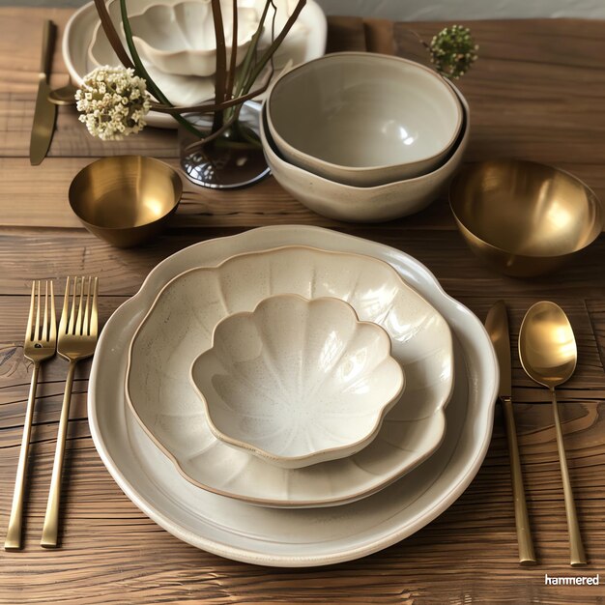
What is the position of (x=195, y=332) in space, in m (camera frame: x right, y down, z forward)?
(-0.11, 0.03, 0.72)

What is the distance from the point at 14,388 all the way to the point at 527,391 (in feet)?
1.77

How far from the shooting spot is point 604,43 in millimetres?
1164

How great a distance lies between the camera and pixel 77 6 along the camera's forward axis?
1440 millimetres

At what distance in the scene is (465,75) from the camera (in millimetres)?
1098

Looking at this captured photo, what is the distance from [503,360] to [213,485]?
34 cm

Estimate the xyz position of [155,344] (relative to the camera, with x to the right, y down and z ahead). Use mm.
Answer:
(-150, 43, 688)

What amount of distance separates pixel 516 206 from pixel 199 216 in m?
0.41

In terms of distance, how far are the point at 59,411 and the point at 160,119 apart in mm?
457

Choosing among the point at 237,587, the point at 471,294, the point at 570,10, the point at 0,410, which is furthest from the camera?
the point at 570,10

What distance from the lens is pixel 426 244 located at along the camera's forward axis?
2.84 feet

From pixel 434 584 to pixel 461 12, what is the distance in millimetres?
1304

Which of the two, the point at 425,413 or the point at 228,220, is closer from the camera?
the point at 425,413

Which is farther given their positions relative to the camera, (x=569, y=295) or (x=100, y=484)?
(x=569, y=295)

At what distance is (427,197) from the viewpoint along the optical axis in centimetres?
84

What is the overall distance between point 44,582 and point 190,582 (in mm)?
125

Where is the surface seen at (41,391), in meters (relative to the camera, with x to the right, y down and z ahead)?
(-0.27, 0.09, 0.70)

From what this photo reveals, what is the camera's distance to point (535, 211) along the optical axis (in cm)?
87

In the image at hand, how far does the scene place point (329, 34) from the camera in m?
1.14

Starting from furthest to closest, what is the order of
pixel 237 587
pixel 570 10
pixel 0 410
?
pixel 570 10 > pixel 0 410 > pixel 237 587

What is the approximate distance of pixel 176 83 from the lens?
1.02 m

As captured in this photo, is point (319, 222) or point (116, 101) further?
point (319, 222)

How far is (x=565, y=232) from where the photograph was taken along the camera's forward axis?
846 millimetres
